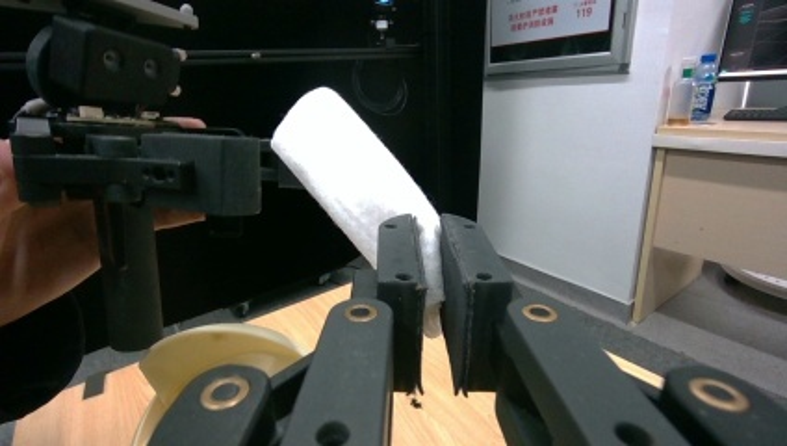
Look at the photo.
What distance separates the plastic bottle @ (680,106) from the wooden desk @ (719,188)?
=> 29.4 cm or so.
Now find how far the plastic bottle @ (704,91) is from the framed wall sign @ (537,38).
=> My estimate is 60.0 cm.
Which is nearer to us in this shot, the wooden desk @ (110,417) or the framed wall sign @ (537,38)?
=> The wooden desk.
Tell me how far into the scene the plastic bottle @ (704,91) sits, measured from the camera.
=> Somewhere near 125.7 cm.
